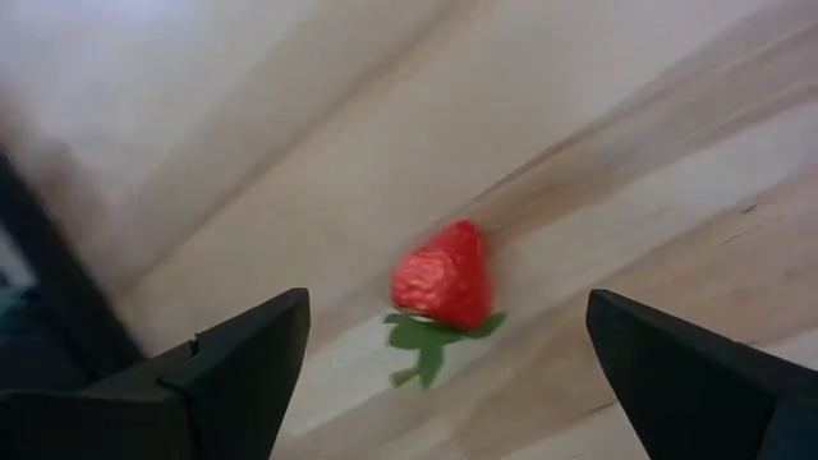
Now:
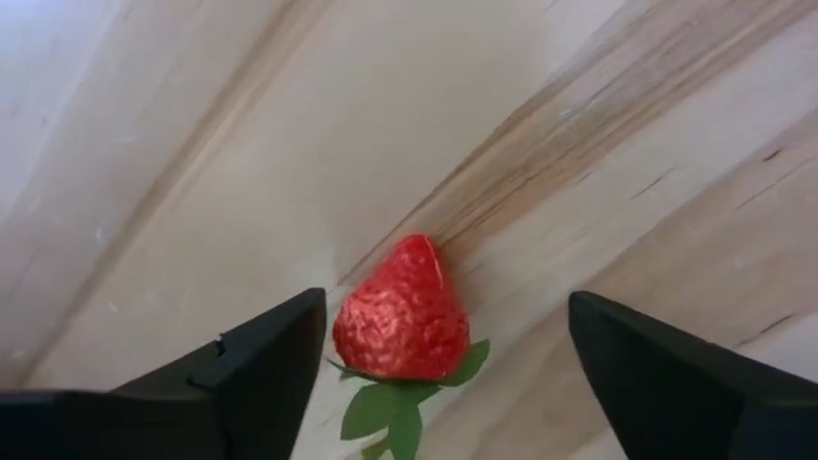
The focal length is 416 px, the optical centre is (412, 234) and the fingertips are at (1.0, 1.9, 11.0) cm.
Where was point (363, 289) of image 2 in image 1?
[420, 249]
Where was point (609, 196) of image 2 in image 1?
[617, 217]
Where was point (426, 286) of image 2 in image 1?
[467, 255]
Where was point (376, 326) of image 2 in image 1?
[427, 273]
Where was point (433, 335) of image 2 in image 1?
[467, 289]
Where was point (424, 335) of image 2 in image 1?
[461, 286]
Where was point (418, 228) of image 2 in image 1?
[467, 217]
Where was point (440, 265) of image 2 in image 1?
[480, 245]
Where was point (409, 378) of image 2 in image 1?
[443, 316]
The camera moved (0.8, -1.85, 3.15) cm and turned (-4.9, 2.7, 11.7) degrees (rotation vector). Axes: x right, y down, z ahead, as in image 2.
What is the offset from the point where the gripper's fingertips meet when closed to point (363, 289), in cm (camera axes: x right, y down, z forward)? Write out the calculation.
Match in image 1: (420, 249)
Lens distortion: small
Without the rotation = (420, 249) rotated by (4.9, -2.7, -11.7) degrees = (400, 214)
Disparity in y = 214 - 289 = -75 px
Pixels from centre = 214 - 234 = -20 px
Depth = (focal length * move down - pixels from centre * move ahead) / disparity = (416 * (-1.85) - (-20) * 3.15) / (-75) = (-769.6 - (-63)) / (-75) = -706.6 / (-75) = 9.4 cm
Right of the camera = (x - centre x) * depth / focal length = (363 - 412) * 9.4 / 416 = -1.1 cm
Down from the camera = (y - centre y) * depth / focal length = (289 - 234) * 9.4 / 416 = 1.2 cm
Offset = (right, down, depth) - fingertips = (-1.1, 1.2, 9.4) - (1.0, 1.9, 11.0) = (-2.1, -0.7, -1.6) cm
Is that point where the fingertips would close? maybe
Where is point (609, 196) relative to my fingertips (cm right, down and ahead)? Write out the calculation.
Match in image 1: (617, 217)
Lens distortion: small
Without the rotation = (617, 217) rotated by (4.9, -2.7, -11.7) degrees = (584, 143)
Disparity in y = 143 - 196 = -53 px
Pixels from centre = 143 - 234 = -91 px
Depth = (focal length * move down - pixels from centre * move ahead) / disparity = (416 * (-1.85) - (-91) * 3.15) / (-53) = (-769.6 - (-286.65)) / (-53) = -482.95 / (-53) = 9.1 cm
Right of the camera = (x - centre x) * depth / focal length = (609 - 412) * 9.1 / 416 = 4.3 cm
Down from the camera = (y - centre y) * depth / focal length = (196 - 234) * 9.1 / 416 = -0.8 cm
Offset = (right, down, depth) - fingertips = (4.3, -0.8, 9.1) - (1.0, 1.9, 11.0) = (3.3, -2.7, -1.9) cm
Is that point where the fingertips would close? no
